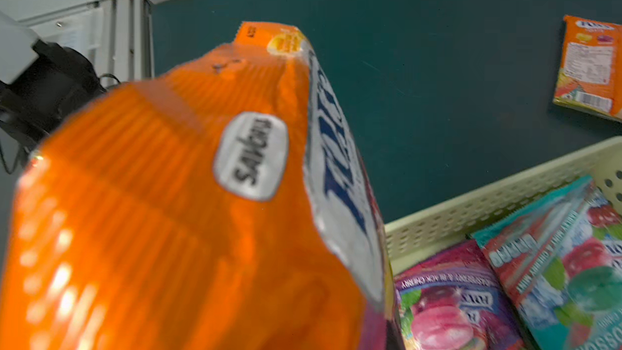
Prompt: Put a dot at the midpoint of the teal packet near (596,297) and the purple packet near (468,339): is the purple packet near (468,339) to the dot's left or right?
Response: Left.

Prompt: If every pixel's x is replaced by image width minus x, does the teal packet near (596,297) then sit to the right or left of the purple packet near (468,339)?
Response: Left.

